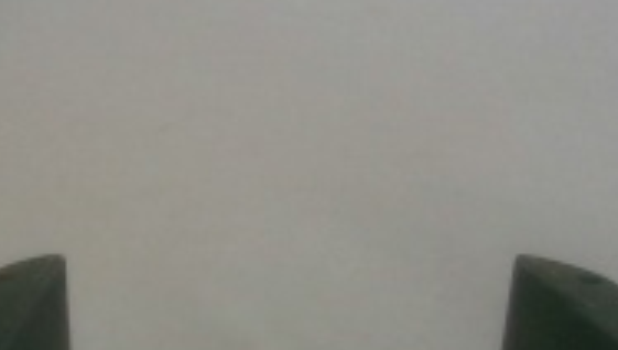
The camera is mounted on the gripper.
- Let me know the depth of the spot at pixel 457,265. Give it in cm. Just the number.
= 16.0
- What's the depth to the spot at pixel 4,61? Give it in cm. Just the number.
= 21.6
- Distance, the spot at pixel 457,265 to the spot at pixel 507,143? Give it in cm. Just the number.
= 4.2
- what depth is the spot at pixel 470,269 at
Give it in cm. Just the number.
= 15.9
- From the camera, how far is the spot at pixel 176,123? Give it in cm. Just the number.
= 19.4
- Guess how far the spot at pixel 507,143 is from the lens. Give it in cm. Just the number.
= 18.7
